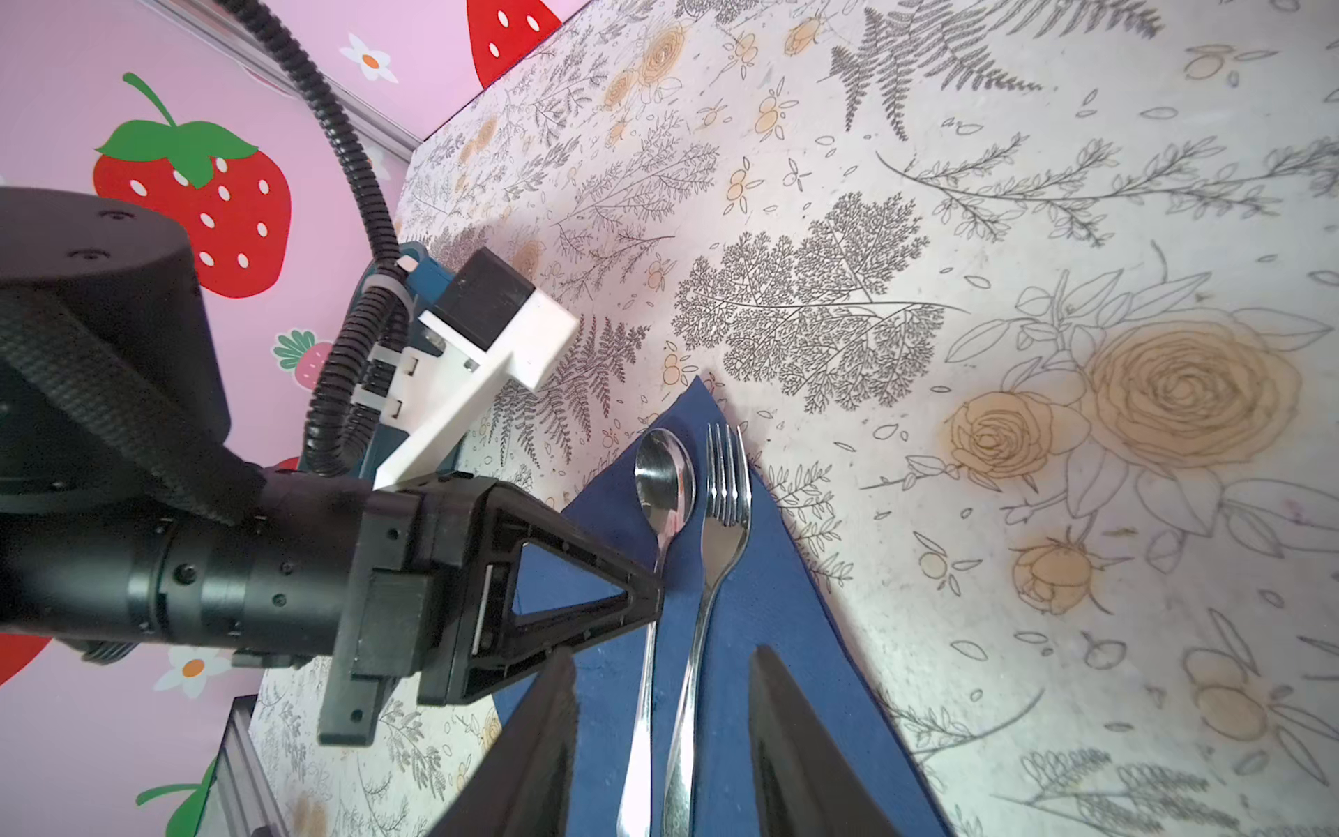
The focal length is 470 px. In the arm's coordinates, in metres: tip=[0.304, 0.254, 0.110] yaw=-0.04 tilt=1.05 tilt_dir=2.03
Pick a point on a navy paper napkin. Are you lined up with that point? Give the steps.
Navy paper napkin: pixel (769, 605)
Spot straight below the gripper: (831, 650)
Offset right in the image ≈ -0.022 m
Offset up in the image ≈ 0.014 m
Image right, in the arm's axes = (cos(yaw), sin(yaw)) = (cos(-0.04), sin(-0.04)) = (0.999, -0.040)
Image up, in the arm's axes = (-sin(yaw), cos(yaw)) = (0.040, 0.999)
Move = offset right × image right + offset up × image up = -0.022 × (0.999, -0.040) + 0.014 × (0.040, 0.999) = (-0.021, 0.015) m
New position = tip + move = (0.304, 0.254) + (-0.021, 0.015) = (0.283, 0.269) m
Distance to move = √((-0.021)² + 0.015²) = 0.026 m
Lined up (within 0.02 m)? 0.026 ≥ 0.02, so no
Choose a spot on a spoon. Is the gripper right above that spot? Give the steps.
Spoon: pixel (667, 483)
Spot straight below the gripper: (831, 650)
Offset right in the image ≈ -0.063 m
Offset up in the image ≈ 0.063 m
Image right, in the arm's axes = (cos(yaw), sin(yaw)) = (cos(-0.04), sin(-0.04)) = (0.999, -0.040)
Image up, in the arm's axes = (-sin(yaw), cos(yaw)) = (0.040, 0.999)
Move = offset right × image right + offset up × image up = -0.063 × (0.999, -0.040) + 0.063 × (0.040, 0.999) = (-0.060, 0.065) m
New position = tip + move = (0.304, 0.254) + (-0.060, 0.065) = (0.244, 0.319) m
Distance to move = √((-0.060)² + 0.065²) = 0.088 m
Lined up (within 0.02 m)? 0.088 ≥ 0.02, so no
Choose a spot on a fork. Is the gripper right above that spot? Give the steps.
Fork: pixel (727, 466)
Spot straight below the gripper: (831, 650)
Offset right in the image ≈ -0.033 m
Offset up in the image ≈ 0.066 m
Image right, in the arm's axes = (cos(yaw), sin(yaw)) = (cos(-0.04), sin(-0.04)) = (0.999, -0.040)
Image up, in the arm's axes = (-sin(yaw), cos(yaw)) = (0.040, 0.999)
Move = offset right × image right + offset up × image up = -0.033 × (0.999, -0.040) + 0.066 × (0.040, 0.999) = (-0.030, 0.067) m
New position = tip + move = (0.304, 0.254) + (-0.030, 0.067) = (0.274, 0.321) m
Distance to move = √((-0.030)² + 0.067²) = 0.073 m
Lined up (within 0.02 m)? 0.073 ≥ 0.02, so no
